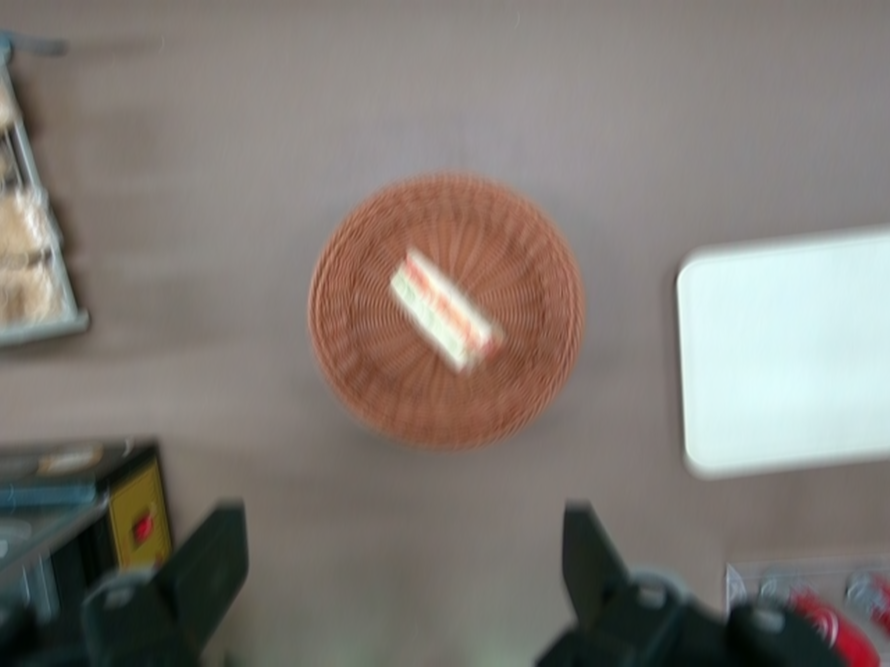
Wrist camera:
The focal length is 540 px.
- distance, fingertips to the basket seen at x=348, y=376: 44.9 centimetres
